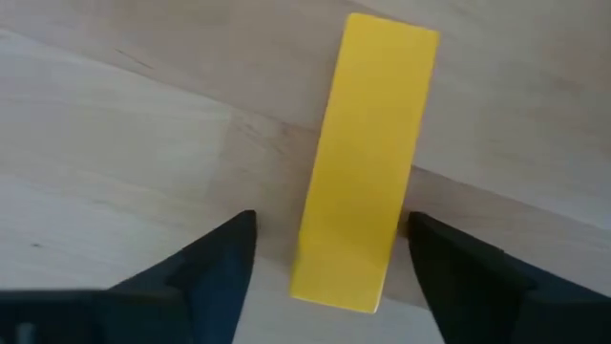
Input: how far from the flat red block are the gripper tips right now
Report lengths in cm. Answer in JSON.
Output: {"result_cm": null}
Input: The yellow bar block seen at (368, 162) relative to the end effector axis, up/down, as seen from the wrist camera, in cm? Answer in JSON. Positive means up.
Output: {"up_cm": 2.7}
